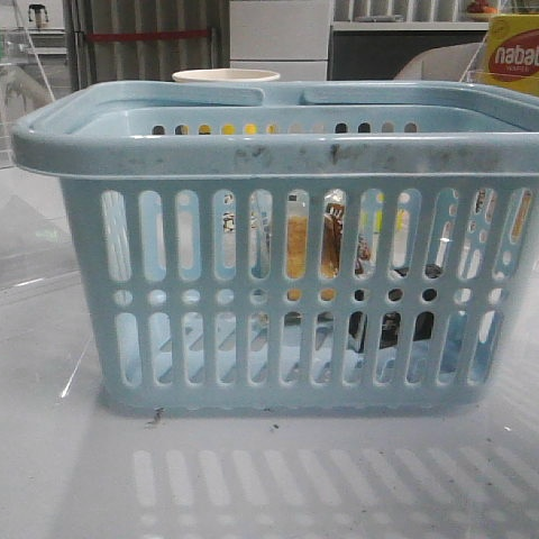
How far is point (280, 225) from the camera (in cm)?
29.0
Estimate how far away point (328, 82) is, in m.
0.459
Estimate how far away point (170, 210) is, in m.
0.286
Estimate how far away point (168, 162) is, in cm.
25.5
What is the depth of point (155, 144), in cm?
25.2
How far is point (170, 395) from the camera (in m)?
0.341
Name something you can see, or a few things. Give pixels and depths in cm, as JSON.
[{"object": "grey sofa chair", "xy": [451, 62], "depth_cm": 162.5}, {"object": "orange corn snack box", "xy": [519, 222], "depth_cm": 29.4}]
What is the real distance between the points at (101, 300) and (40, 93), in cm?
154.0
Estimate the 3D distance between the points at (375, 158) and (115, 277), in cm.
15.2
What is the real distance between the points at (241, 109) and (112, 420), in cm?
26.5
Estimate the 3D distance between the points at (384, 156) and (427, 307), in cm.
10.3
